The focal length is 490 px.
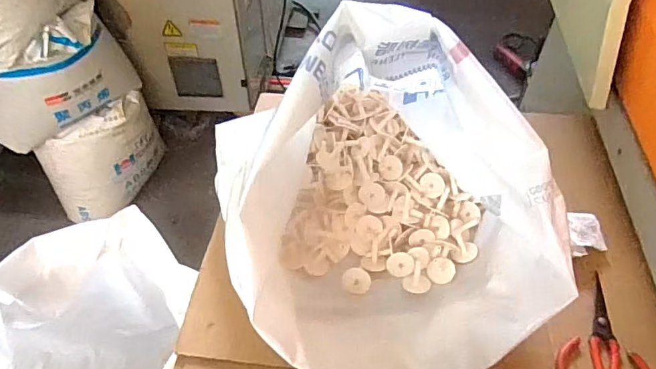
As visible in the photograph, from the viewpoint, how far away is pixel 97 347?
3.193 ft

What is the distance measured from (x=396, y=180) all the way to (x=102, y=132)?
3.057ft

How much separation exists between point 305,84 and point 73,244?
505 millimetres

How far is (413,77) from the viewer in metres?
0.573

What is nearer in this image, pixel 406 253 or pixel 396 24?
pixel 396 24

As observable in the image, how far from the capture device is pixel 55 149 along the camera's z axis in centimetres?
126.7

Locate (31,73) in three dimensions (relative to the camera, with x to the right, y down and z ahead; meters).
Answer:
(-0.624, -0.235, 1.054)

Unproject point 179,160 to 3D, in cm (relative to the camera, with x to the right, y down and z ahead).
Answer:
(-49.1, -8.1, 164.4)

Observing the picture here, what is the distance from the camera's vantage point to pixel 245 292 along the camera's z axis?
444mm

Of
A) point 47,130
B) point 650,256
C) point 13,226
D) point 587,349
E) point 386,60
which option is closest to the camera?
point 386,60

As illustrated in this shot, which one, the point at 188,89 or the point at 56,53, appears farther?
the point at 188,89

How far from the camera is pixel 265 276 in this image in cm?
46.2

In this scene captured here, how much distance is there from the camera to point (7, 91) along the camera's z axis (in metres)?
1.066

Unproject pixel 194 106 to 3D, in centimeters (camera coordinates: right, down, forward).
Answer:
(-41.3, -24.1, 153.3)

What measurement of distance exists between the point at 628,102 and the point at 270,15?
3.780 ft

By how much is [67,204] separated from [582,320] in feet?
4.473

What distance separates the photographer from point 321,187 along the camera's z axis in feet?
2.111

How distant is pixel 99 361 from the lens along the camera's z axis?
97.9 centimetres

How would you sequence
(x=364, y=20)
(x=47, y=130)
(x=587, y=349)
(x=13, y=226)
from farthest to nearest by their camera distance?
(x=13, y=226), (x=47, y=130), (x=587, y=349), (x=364, y=20)

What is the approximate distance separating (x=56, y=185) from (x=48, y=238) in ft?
2.454

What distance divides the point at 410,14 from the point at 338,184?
24.7cm

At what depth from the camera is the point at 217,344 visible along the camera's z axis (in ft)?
1.838

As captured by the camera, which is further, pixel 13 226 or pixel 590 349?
pixel 13 226
